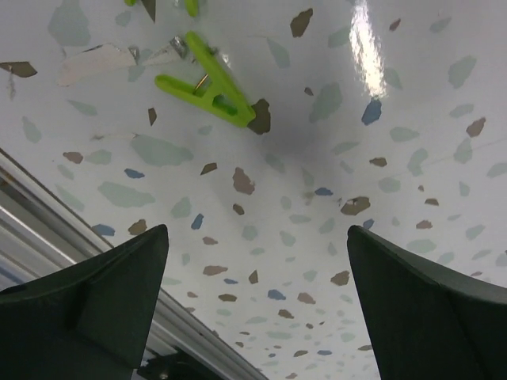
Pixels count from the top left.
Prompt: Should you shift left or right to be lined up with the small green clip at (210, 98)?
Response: left

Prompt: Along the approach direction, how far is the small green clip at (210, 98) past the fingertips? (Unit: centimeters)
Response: approximately 4.9 cm

